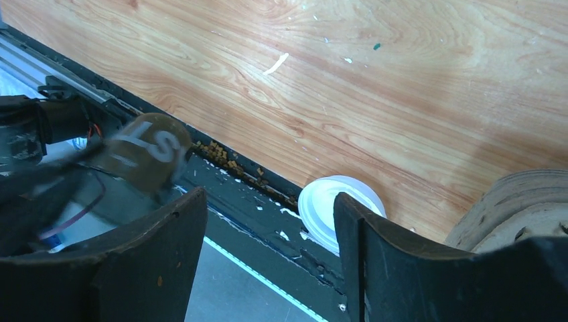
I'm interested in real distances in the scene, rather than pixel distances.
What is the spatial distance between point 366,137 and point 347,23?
98 millimetres

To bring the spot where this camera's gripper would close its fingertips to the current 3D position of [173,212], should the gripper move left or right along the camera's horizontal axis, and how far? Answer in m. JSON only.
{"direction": "left", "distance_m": 0.034}

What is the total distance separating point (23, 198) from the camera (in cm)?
18.6

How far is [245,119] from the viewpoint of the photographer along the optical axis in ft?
1.044

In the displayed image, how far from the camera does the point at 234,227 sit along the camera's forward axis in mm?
377

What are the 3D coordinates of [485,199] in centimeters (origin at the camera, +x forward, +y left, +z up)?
(18.1, -13.0, -2.5)

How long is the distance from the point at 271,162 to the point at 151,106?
8.04 inches

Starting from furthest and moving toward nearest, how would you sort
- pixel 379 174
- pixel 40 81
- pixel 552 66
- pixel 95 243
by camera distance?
pixel 40 81 → pixel 379 174 → pixel 552 66 → pixel 95 243

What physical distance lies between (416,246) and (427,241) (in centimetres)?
1.0

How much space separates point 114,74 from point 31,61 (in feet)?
0.769

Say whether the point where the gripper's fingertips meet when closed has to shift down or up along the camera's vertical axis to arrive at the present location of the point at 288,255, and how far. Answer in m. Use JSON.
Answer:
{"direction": "down", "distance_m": 0.099}

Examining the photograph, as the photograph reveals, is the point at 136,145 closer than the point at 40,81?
Yes

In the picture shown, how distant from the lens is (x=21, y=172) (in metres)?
0.192

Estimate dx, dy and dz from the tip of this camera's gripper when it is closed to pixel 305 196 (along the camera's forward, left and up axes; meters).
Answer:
(0.142, -0.031, -0.019)

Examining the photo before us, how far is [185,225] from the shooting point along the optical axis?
0.114m

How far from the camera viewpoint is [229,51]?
30.0cm

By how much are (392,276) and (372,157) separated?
0.673 ft

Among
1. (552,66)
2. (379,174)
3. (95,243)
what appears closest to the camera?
(95,243)

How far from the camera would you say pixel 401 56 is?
0.736 feet

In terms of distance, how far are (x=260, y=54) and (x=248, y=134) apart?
8.7 centimetres

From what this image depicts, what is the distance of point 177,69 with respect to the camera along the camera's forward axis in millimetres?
343

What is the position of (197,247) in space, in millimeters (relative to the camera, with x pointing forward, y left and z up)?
(128, 38, -40)

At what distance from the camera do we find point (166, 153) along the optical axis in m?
0.246

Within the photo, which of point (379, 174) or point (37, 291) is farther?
point (379, 174)

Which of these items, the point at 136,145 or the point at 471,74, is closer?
the point at 471,74

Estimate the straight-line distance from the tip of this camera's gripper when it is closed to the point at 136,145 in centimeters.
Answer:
14.3

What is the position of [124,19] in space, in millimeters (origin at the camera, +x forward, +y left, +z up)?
(361, 199, 177)
